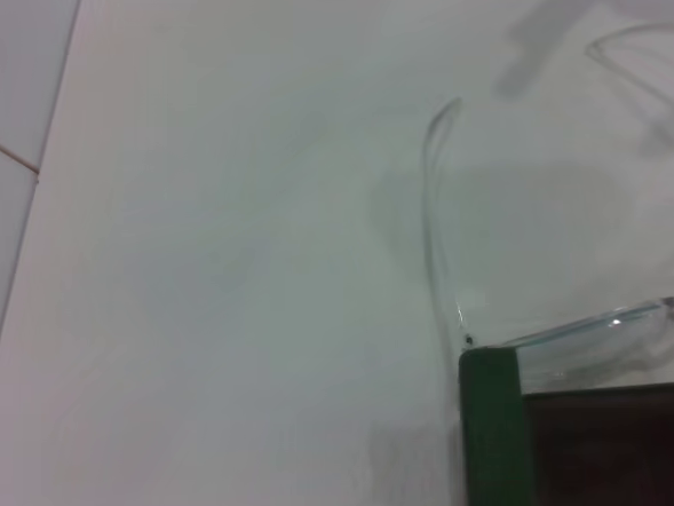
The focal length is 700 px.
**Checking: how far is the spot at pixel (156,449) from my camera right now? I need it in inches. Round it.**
It's roughly 13 in from the lens.

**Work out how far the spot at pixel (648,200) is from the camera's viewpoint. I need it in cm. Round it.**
It's about 28 cm away.

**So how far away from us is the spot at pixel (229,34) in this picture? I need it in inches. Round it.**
It's about 16 in away.

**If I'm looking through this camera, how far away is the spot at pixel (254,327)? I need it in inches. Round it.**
Roughly 13 in.

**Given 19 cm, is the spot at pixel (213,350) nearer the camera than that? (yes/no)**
no

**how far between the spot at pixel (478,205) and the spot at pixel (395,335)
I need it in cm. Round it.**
It's about 7 cm.

